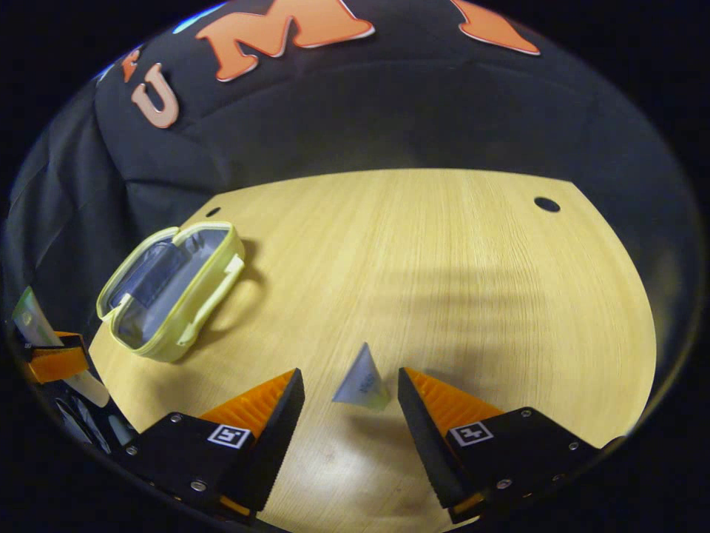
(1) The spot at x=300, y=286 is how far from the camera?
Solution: approximately 12.8 in
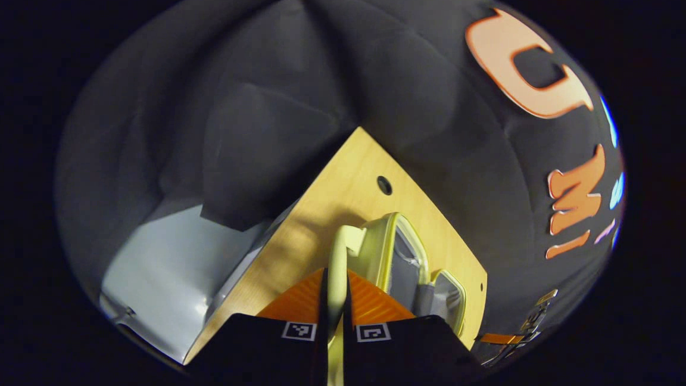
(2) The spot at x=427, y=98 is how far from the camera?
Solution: approximately 14.2 in
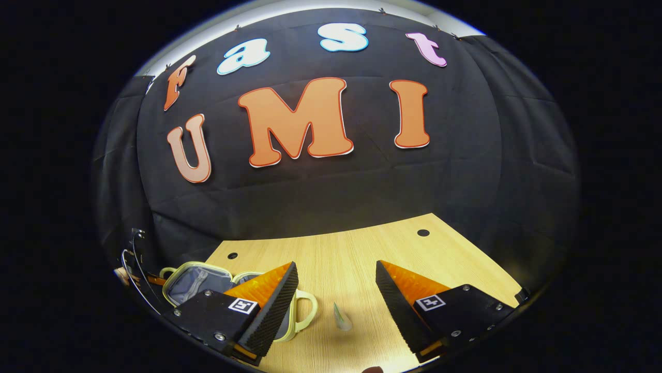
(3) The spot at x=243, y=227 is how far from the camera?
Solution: approximately 25.6 in
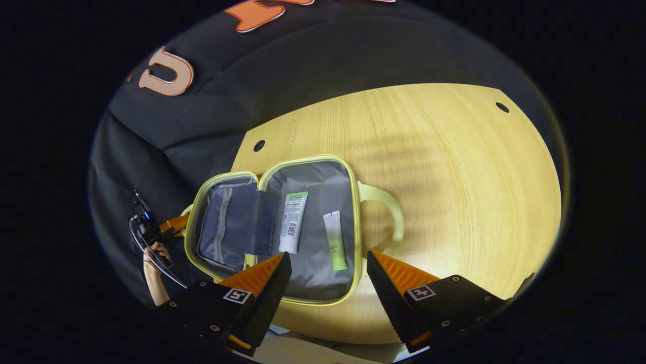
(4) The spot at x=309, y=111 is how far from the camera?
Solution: approximately 19.3 in
